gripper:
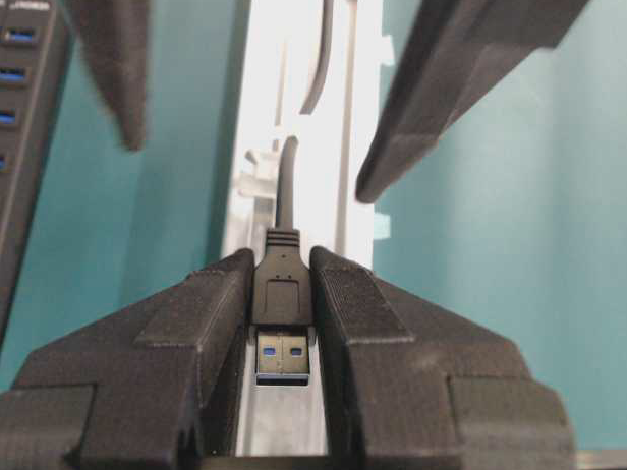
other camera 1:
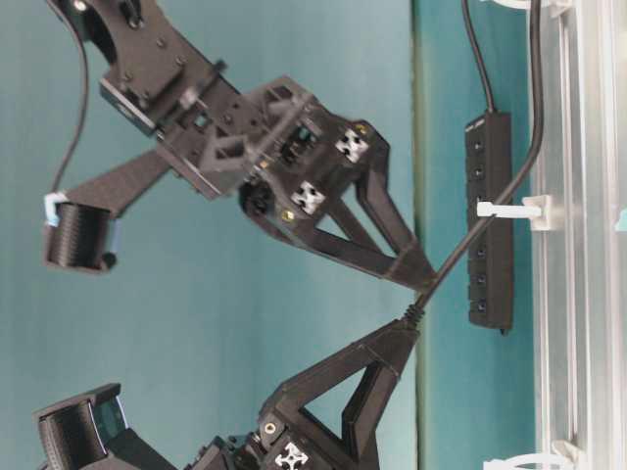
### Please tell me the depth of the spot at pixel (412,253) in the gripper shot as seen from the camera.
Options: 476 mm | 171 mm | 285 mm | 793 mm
285 mm

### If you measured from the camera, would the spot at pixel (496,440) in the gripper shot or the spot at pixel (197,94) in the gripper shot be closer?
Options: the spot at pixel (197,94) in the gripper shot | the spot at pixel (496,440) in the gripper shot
the spot at pixel (496,440) in the gripper shot

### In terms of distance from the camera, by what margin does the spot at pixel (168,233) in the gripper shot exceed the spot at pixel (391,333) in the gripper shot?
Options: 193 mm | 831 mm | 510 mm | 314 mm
193 mm

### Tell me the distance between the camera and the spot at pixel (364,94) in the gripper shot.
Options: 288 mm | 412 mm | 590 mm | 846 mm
288 mm

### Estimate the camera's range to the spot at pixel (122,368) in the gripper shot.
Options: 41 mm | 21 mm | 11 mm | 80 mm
80 mm

